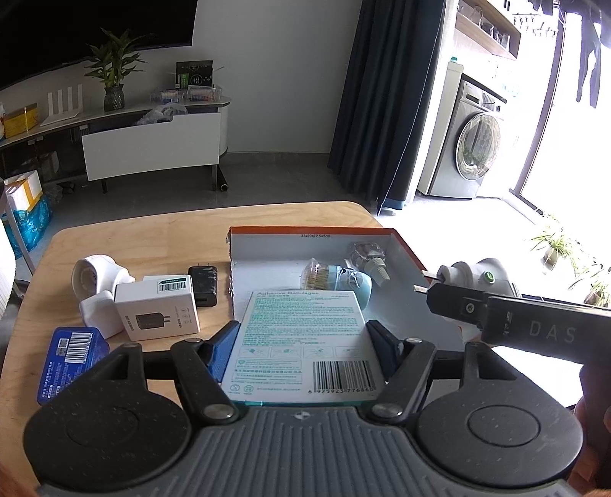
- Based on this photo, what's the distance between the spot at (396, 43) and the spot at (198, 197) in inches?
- 46.1 inches
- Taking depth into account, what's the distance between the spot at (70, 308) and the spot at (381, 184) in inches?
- 52.3 inches
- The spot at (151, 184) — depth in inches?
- 50.2 inches
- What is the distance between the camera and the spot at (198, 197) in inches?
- 48.6 inches
